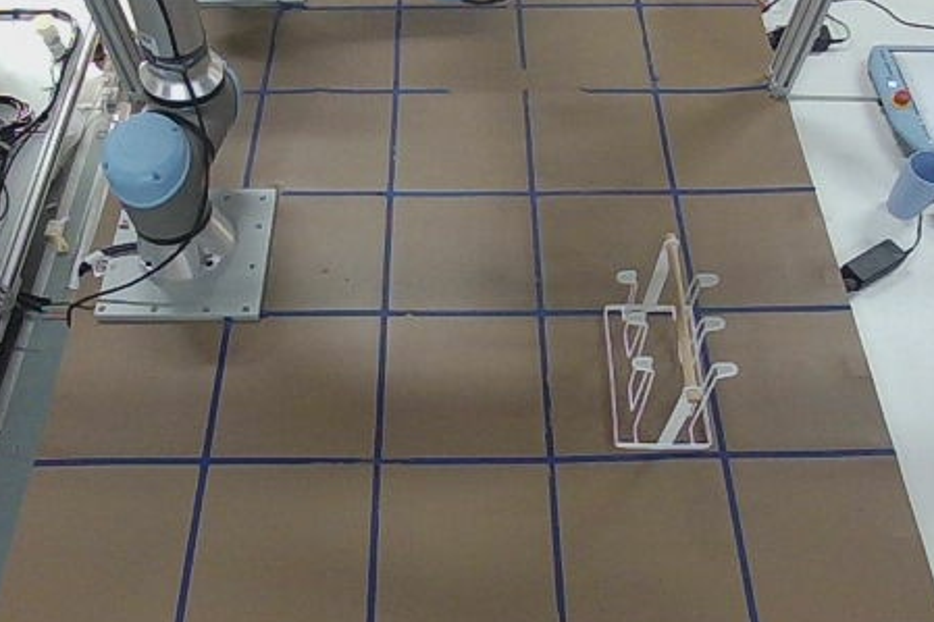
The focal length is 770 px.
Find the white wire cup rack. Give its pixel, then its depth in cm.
(662, 381), 111.3 cm
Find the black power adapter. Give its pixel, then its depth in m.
(878, 258), 1.291 m
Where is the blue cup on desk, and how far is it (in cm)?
(926, 173), 130.3 cm
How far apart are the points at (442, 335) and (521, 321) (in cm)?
12.3
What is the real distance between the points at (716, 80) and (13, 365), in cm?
186.9
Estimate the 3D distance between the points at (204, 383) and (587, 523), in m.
0.580
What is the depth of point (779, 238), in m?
1.246
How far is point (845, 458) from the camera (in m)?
1.057
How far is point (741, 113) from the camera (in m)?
1.388
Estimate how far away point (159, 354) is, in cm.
114.7
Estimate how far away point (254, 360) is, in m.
1.139
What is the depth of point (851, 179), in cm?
140.2
